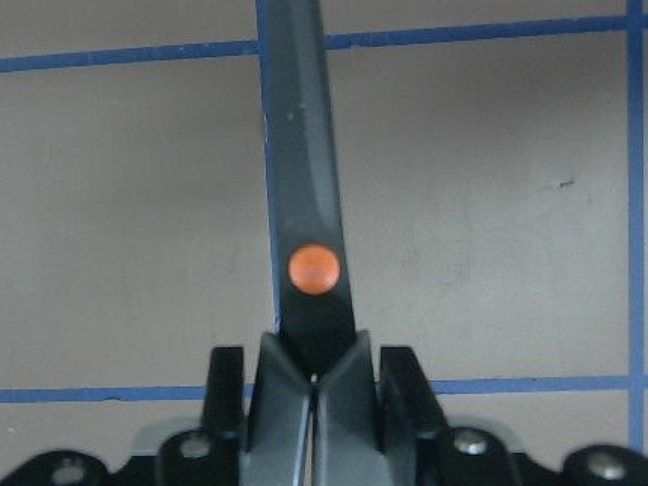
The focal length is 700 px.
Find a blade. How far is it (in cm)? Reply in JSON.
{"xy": [317, 334], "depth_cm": 14.5}
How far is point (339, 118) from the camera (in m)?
0.475
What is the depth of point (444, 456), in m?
0.111
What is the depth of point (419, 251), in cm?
47.6
